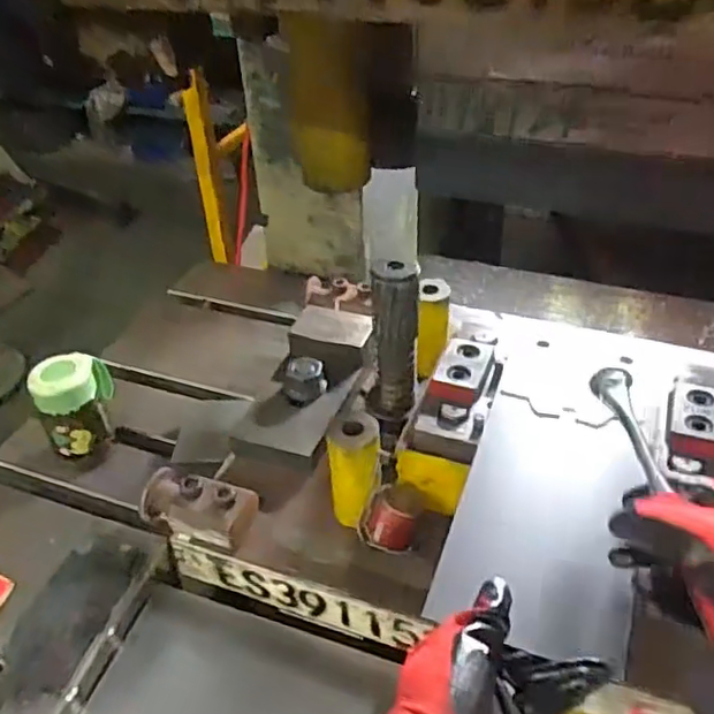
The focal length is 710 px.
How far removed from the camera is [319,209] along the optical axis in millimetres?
1083

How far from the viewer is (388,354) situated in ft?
1.953

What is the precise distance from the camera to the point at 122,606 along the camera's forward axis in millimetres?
536

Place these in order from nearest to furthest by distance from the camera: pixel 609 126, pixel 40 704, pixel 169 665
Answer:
1. pixel 609 126
2. pixel 40 704
3. pixel 169 665

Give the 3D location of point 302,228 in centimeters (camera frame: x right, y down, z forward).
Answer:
(-8.5, -20.0, 110.7)

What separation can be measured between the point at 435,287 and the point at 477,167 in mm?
283

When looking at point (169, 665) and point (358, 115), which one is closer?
point (358, 115)

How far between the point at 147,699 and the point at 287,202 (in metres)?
0.748

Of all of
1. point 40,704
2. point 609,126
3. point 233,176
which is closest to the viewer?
point 609,126

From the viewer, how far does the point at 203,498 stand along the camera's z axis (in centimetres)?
56.4

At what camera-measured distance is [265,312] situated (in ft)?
3.472

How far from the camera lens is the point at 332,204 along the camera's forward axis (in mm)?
1063

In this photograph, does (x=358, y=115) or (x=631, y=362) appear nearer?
(x=358, y=115)

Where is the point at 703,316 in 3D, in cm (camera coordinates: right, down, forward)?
(67.0, -7.9, 137.5)

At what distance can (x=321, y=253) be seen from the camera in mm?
1100

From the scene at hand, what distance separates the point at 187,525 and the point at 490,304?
2.944 feet

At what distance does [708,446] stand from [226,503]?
0.362 m

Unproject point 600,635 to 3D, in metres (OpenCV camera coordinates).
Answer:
(0.156, 0.178, 0.455)

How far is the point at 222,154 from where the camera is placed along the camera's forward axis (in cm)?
126.1

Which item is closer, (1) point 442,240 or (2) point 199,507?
(2) point 199,507

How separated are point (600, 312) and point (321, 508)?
938 mm

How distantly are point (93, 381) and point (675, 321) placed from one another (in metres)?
1.071

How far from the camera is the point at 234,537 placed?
0.565m
